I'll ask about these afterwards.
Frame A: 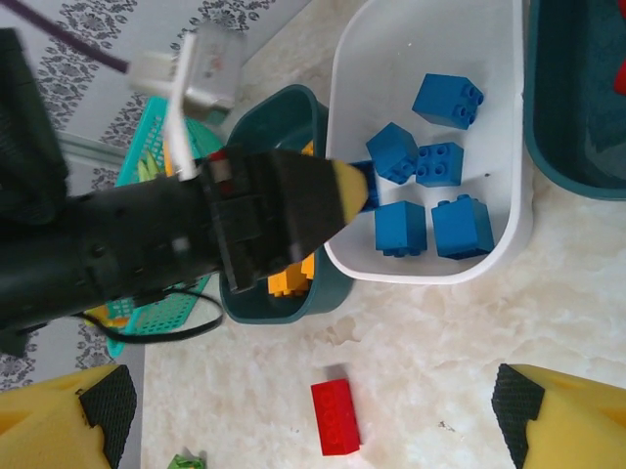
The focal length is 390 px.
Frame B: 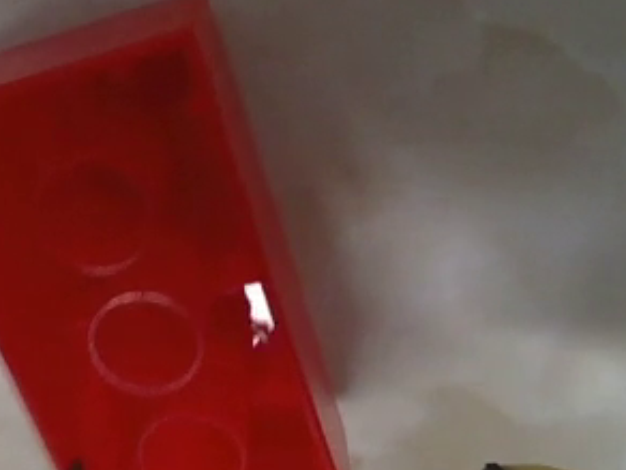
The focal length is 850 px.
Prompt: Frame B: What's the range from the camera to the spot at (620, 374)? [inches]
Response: 4.8 inches.

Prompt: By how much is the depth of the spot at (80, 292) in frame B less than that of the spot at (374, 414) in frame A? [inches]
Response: 10.4 inches.

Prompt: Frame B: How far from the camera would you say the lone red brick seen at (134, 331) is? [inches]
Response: 3.5 inches.

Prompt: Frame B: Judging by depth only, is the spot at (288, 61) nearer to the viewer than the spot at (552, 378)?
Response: Yep.

